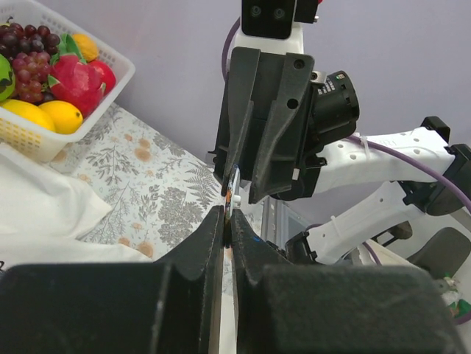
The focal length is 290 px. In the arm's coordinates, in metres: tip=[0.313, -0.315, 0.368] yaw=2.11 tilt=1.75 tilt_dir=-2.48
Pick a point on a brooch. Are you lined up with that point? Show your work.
Brooch: pixel (232, 193)
Where the gripper would land if it went straight down: below the picture
Gap right in the picture ≈ -0.003 m
Gap up in the picture ≈ 0.004 m
Picture right, in the arm's axes = (cos(yaw), sin(yaw)) = (cos(2.11), sin(2.11)) = (-0.513, 0.858)
Picture up, in the arm's axes = (-sin(yaw), cos(yaw)) = (-0.858, -0.513)
Move = gap right · picture right + gap up · picture up = -0.003 · (-0.513, 0.858) + 0.004 · (-0.858, -0.513) = (-0.002, -0.005) m
New position = tip + move = (0.313, -0.315) + (-0.002, -0.005) = (0.311, -0.320) m
Distance to move = √((-0.002)² + (-0.005)²) = 0.005 m
Lined up (within 0.02 m)? 0.005 < 0.02, so yes
